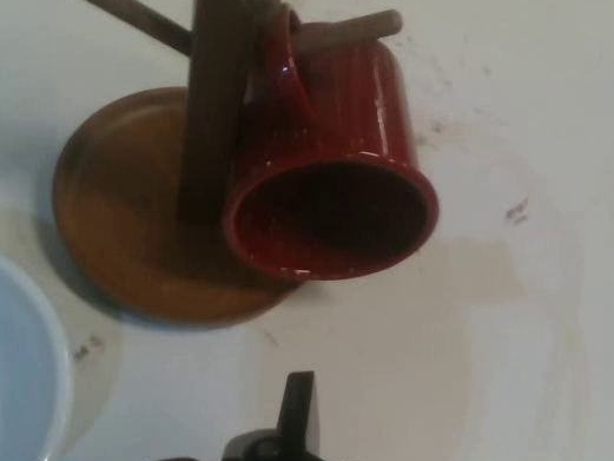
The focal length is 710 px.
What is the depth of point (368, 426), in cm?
38.0
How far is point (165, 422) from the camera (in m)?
0.352
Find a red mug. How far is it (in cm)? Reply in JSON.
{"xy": [330, 202], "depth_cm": 38.1}
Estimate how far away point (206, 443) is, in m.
0.353
